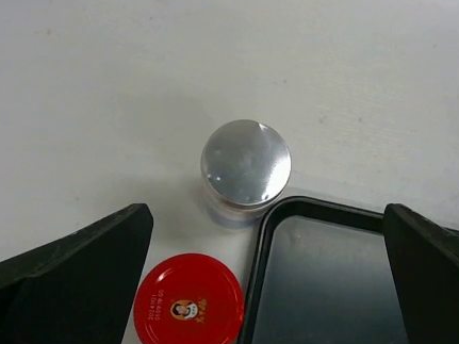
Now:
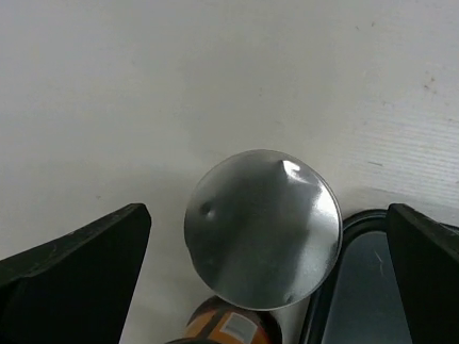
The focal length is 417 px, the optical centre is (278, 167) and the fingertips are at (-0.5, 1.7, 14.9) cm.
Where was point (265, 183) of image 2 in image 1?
[250, 135]
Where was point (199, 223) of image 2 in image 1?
[212, 156]
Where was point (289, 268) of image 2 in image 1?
[265, 181]
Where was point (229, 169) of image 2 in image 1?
[228, 128]
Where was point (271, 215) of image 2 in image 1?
[255, 152]
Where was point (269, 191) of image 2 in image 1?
[252, 139]
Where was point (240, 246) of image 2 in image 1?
[237, 169]
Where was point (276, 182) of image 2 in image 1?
[256, 134]
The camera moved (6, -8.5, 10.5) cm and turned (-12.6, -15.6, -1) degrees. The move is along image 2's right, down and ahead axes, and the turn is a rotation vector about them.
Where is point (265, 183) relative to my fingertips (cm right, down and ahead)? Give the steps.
Same point in image 1: (250, 135)
Lens distortion: small
Corrected for the turn = (250, 135) rotated by (12.6, 15.6, 1) degrees = (368, 38)
Disparity in y = 38 - 183 = -145 px
Pixels from centre = 38 - 167 = -129 px
Depth = (focal length · move down - pixels from centre · move ahead) / disparity = (417 · (-8.5) - (-129) · 10.5) / (-145) = (-3544.5 - (-1354.5)) / (-145) = -2190 / (-145) = 15.1 cm
Right of the camera = (x - centre x) · depth / focal length = (265 - 278) · 15.1 / 417 = -0.5 cm
Down from the camera = (y - centre y) · depth / focal length = (183 - 167) · 15.1 / 417 = 0.6 cm
Offset = (right, down, depth) - fingertips = (-0.5, 0.6, 15.1) - (-0.5, 1.7, 14.9) = (0.0, -1.1, 0.2) cm
Between the fingers? maybe
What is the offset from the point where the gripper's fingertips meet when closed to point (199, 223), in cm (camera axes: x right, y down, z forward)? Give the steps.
Same point in image 1: (212, 156)
Lens distortion: small
Corrected for the turn = (212, 156) rotated by (12.6, 15.6, 1) degrees = (328, 62)
Disparity in y = 62 - 223 = -161 px
Pixels from centre = 62 - 167 = -105 px
Depth = (focal length · move down - pixels from centre · move ahead) / disparity = (417 · (-8.5) - (-105) · 10.5) / (-161) = (-3544.5 - (-1102.5)) / (-161) = -2442 / (-161) = 15.2 cm
Right of the camera = (x - centre x) · depth / focal length = (199 - 278) · 15.2 / 417 = -2.9 cm
Down from the camera = (y - centre y) · depth / focal length = (223 - 167) · 15.2 / 417 = 2.0 cm
Offset = (right, down, depth) - fingertips = (-2.9, 2.0, 15.2) - (-0.5, 1.7, 14.9) = (-2.4, 0.3, 0.3) cm
Between the fingers? maybe
